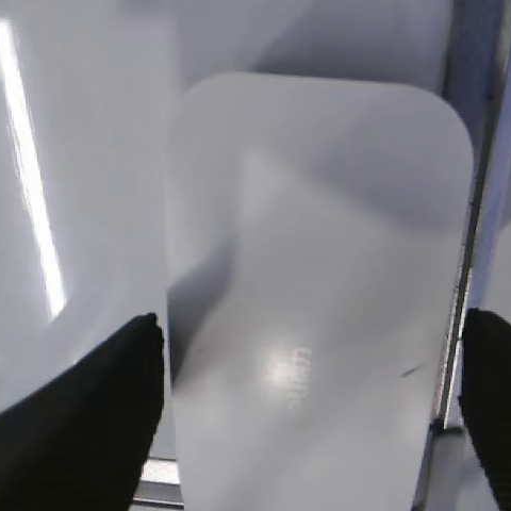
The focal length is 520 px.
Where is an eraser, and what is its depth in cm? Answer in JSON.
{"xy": [312, 299], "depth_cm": 10.7}
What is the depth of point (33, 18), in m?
0.121
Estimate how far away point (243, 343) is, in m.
0.113
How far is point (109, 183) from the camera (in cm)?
13.6
